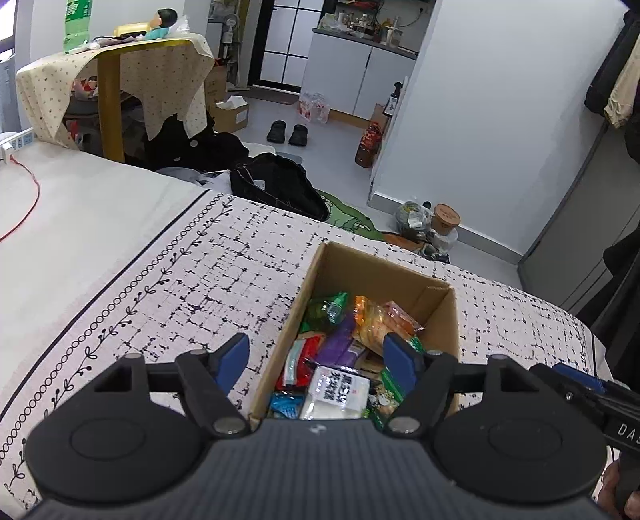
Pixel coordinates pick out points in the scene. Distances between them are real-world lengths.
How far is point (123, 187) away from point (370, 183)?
4.471ft

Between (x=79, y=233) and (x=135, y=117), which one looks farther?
(x=135, y=117)

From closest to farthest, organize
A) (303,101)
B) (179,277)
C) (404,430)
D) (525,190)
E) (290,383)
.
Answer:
(404,430) < (290,383) < (179,277) < (525,190) < (303,101)

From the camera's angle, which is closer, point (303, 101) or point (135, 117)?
point (135, 117)

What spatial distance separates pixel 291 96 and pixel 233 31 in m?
0.923

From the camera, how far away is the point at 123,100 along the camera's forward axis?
35.10 inches

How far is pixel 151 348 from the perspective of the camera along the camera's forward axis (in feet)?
0.911

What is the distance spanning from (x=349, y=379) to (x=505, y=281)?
4.648 feet

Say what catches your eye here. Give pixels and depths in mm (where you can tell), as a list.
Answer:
- red cable [38, 194]
- black bag [276, 184]: 1040 mm
- blanket [180, 280]: 353 mm
- open cardboard box [384, 276]: 322 mm
- draped table [112, 60]: 535 mm
- bed [80, 216]: 384 mm

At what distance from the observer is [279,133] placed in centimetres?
172.4

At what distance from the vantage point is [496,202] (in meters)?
1.248

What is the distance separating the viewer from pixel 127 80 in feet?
2.667

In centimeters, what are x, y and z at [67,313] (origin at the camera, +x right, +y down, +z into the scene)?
(-30.8, 5.7, 26.8)

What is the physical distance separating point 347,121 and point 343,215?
1.378 meters

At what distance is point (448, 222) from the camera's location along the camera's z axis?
4.000 feet

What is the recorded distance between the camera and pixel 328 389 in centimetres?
22.7

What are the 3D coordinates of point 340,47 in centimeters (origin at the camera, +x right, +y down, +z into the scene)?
(18.4, -173.6, 188.7)

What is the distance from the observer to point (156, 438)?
0.049 m
